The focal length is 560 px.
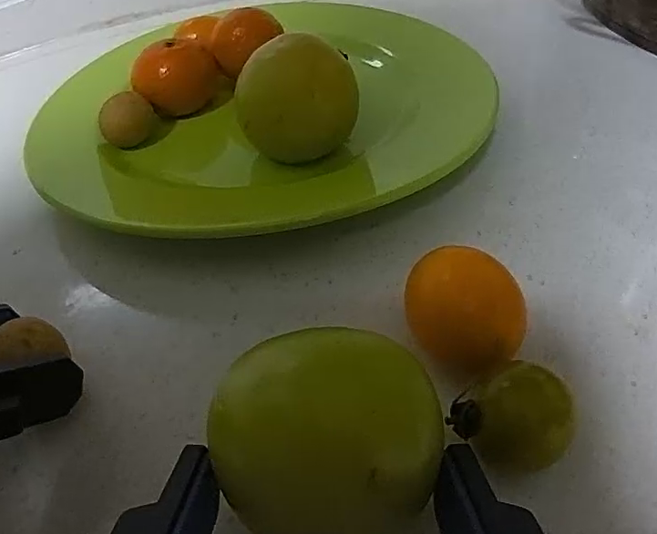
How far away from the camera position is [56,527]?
125mm

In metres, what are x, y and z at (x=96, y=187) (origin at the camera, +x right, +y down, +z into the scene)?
(-0.091, -0.032, 0.205)

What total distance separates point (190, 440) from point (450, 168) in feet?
0.415

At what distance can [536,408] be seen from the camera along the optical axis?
0.395 feet

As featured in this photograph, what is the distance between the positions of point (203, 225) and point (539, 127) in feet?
0.553

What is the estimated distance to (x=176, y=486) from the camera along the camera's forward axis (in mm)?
97

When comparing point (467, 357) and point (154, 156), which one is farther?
point (154, 156)

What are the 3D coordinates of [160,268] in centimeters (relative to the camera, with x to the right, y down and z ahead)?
(-5.9, 0.0, 19.3)

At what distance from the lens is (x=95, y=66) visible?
0.937ft

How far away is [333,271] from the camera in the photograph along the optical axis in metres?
0.188

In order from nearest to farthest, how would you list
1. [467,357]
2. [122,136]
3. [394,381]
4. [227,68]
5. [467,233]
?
1. [394,381]
2. [467,357]
3. [467,233]
4. [122,136]
5. [227,68]

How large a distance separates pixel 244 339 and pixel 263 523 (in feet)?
0.249

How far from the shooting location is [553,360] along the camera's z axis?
157 millimetres

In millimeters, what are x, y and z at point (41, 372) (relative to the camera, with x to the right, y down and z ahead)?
(-76, 27, 132)

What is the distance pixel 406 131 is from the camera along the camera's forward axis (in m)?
0.226

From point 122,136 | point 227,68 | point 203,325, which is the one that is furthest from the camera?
point 227,68

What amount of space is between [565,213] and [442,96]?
0.260ft

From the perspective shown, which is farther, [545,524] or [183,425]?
[183,425]

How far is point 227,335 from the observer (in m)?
0.170

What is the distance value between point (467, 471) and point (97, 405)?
10.9cm

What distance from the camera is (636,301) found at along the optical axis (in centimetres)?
17.1

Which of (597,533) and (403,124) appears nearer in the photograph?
(597,533)

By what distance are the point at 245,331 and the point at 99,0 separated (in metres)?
0.348
